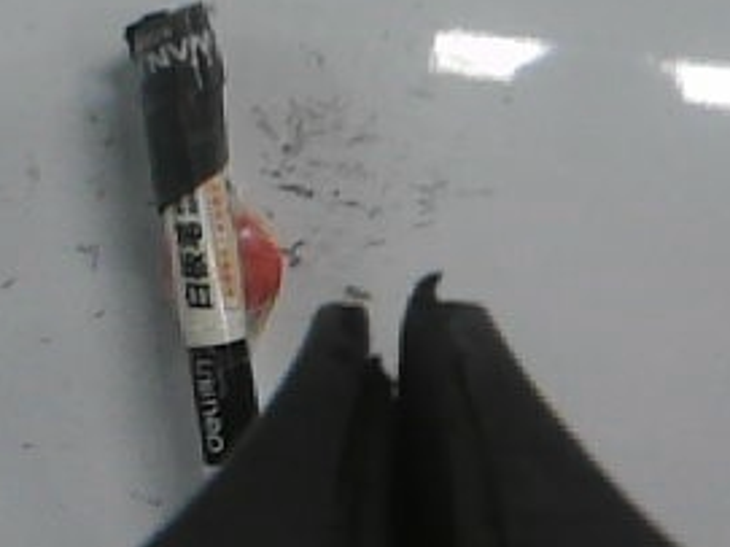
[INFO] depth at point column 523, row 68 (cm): 33.6
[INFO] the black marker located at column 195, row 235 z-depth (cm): 31.3
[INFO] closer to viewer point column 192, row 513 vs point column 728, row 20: point column 192, row 513
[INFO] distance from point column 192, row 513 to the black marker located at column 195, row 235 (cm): 23.3
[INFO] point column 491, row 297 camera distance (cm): 34.4
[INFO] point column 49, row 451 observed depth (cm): 34.6
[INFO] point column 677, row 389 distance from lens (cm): 34.9
